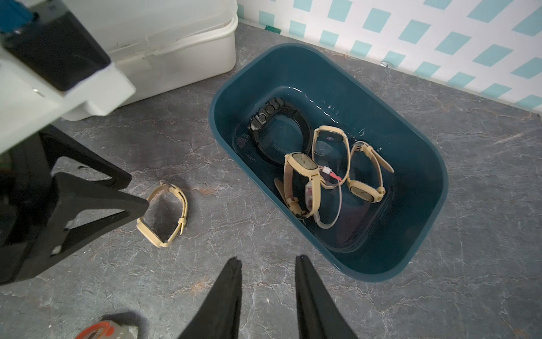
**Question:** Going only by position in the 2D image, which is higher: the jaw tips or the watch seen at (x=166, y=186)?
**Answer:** the watch seen at (x=166, y=186)

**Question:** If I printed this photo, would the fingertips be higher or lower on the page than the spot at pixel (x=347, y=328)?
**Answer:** higher

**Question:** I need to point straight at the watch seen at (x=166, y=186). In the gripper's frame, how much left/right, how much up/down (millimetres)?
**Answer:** left by 125, down by 38

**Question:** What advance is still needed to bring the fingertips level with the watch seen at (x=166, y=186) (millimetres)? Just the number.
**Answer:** 133

